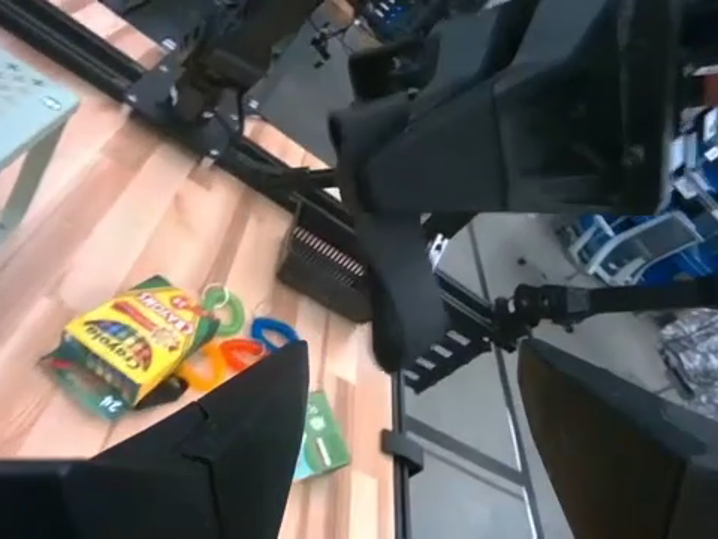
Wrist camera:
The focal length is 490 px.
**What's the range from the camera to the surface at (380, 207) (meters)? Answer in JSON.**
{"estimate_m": 0.111}

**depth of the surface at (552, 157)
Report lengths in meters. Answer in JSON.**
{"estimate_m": 0.126}

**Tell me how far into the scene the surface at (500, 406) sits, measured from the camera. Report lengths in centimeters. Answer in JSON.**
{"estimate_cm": 242.0}

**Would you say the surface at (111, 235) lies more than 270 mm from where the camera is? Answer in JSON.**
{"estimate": true}

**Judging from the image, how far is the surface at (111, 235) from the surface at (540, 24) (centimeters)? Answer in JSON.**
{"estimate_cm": 44.5}

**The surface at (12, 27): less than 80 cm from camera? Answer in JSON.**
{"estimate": true}

